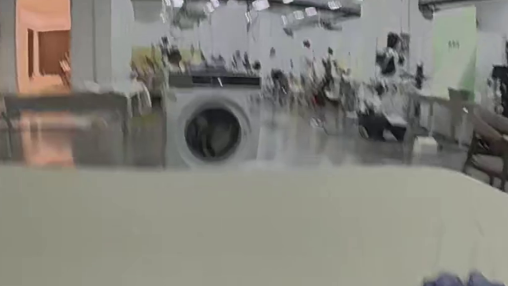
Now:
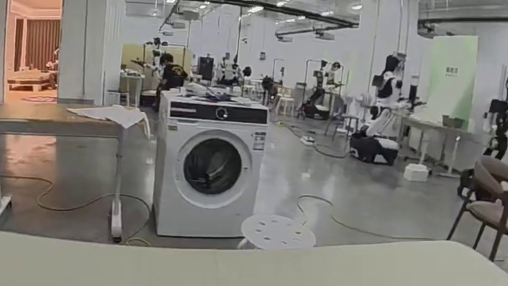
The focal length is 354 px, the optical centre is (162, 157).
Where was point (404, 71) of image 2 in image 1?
[409, 50]
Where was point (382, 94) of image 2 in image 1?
[385, 72]
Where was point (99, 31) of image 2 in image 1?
[107, 32]
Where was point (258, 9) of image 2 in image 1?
[263, 5]
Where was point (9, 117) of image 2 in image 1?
[20, 95]
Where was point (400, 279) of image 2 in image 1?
[380, 188]
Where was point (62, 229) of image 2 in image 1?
hidden
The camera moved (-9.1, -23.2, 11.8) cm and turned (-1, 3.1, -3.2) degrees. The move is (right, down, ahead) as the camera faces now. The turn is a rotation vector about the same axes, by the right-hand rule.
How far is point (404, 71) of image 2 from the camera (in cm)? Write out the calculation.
Same point in image 1: (409, 50)
Lens distortion: too large to triangulate
Estimated depth: about 613.7 cm
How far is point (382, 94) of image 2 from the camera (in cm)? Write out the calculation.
Same point in image 1: (385, 72)
Lens distortion: too large to triangulate
Estimated depth: about 439.6 cm
